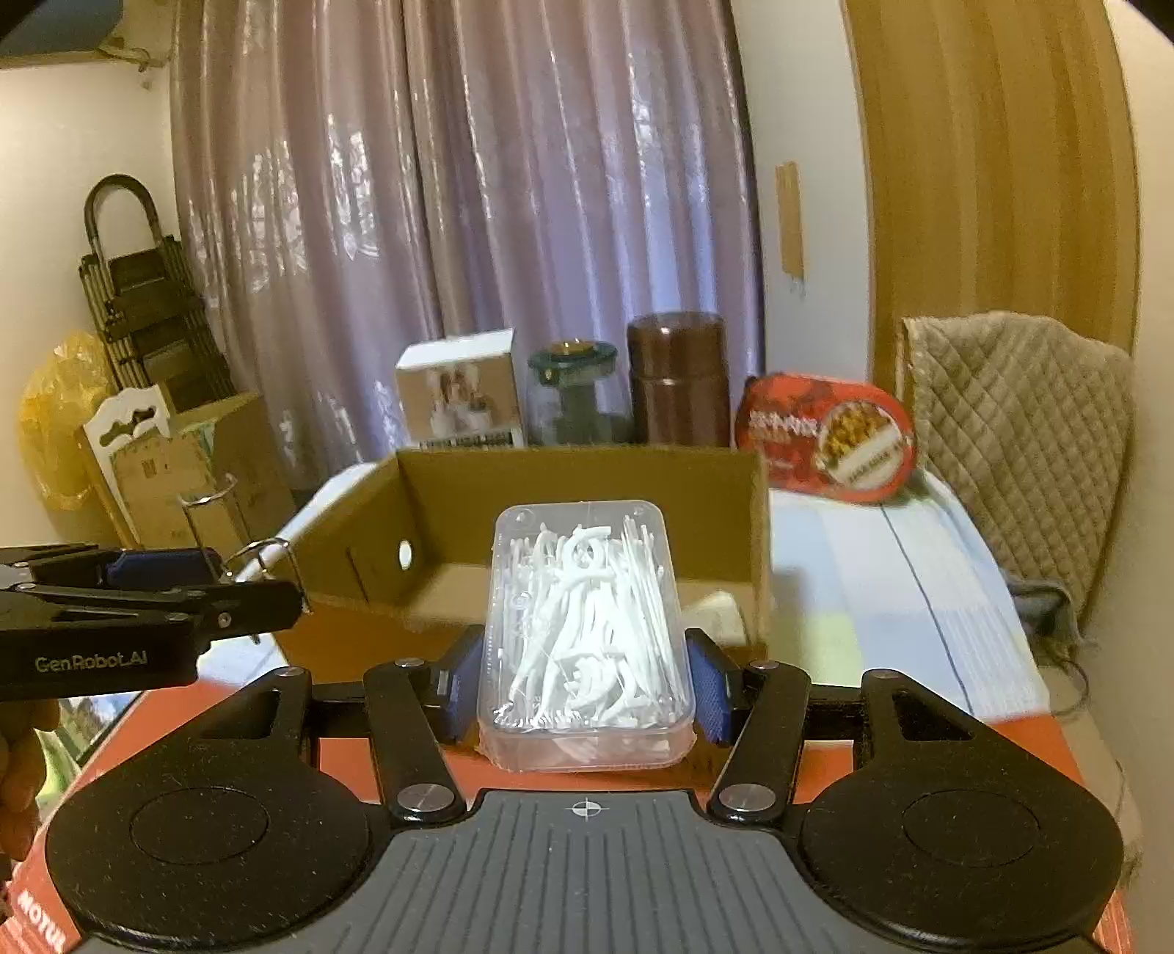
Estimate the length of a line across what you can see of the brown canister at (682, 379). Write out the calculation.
Real span ≈ 10.6 cm
Opposite edges: (631, 384), (728, 376)
Span in pixels = sqrt((728 - 631)^2 + (384 - 376)^2) = 97 px
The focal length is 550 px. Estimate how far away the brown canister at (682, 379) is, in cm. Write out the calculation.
Distance = focal length * real span / span in pixels = 550 * 10.6 / 97 = 60.1 cm
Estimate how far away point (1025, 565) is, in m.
0.605
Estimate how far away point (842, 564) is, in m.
0.467
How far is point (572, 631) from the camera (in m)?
0.133
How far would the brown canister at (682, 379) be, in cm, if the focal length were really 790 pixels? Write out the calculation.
Distance = focal length * real span / span in pixels = 790 * 10.6 / 97 = 86.3 cm
